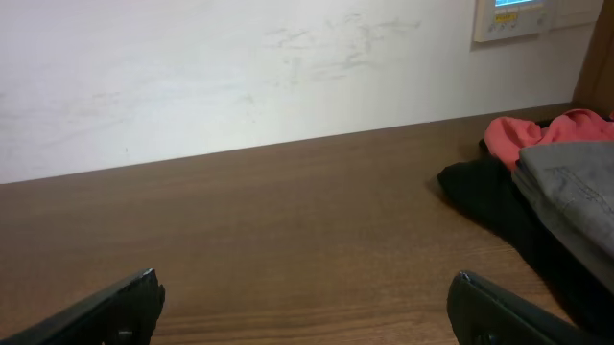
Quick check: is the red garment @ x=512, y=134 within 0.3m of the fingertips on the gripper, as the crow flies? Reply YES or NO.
NO
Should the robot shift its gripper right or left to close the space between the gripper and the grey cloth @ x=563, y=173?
right
